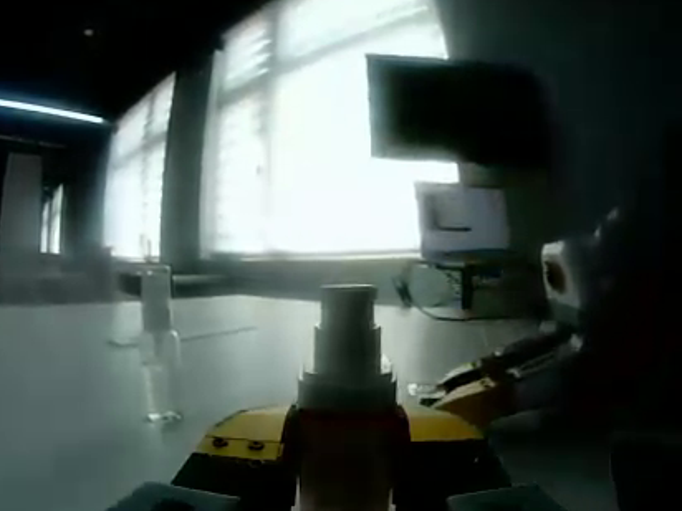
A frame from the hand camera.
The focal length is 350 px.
The camera is separated from the surface at (113, 152) by 346.5 centimetres.
The estimated distance from the monitor near (452, 114) to the surface at (121, 412) is 113.0 centimetres.
The monitor near (452, 114) sits 103.3 centimetres from the camera.
The distance between the lens and the surface at (177, 164) is 257.1 centimetres.
In this image, the depth of the surface at (576, 71) is roughly 95.3 centimetres.
Out of the surface at (222, 191) and the surface at (477, 199), closest to the camera is the surface at (477, 199).
Of the surface at (121, 412) and the surface at (244, 301), the one with the larger depth is the surface at (244, 301).
